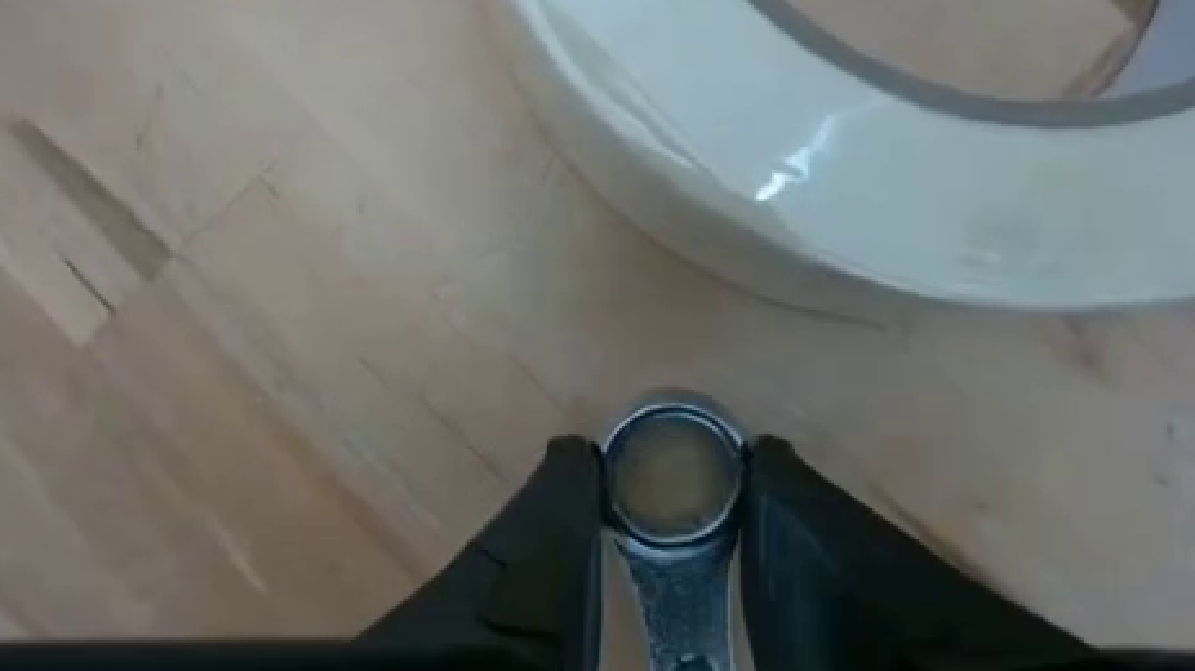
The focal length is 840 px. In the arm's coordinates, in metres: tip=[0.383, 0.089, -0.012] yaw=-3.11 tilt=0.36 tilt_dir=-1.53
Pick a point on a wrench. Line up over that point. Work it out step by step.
Wrench: at (669, 491)
Spot straight below the gripper: (673, 467)
Gap right in the picture ≈ -0.002 m
Gap up in the picture ≈ -0.002 m
Picture right, in the arm's axes = (cos(yaw), sin(yaw)) = (cos(-3.11), sin(-3.11)) = (-1.000, -0.032)
Picture up, in the arm's axes = (-sin(yaw), cos(yaw)) = (0.032, -1.000)
Move = gap right × picture right + gap up × picture up = -0.002 × (-1.000, -0.032) + (-0.002) × (0.032, -1.000) = (0.002, 0.002) m
Goal = tip + move = (0.383, 0.089) + (0.002, 0.002) = (0.385, 0.091) m
Distance to move = √(0.002² + 0.002²) = 0.003 m
Lined up before moving (within 0.02 m)? 0.003 < 0.02, so yes
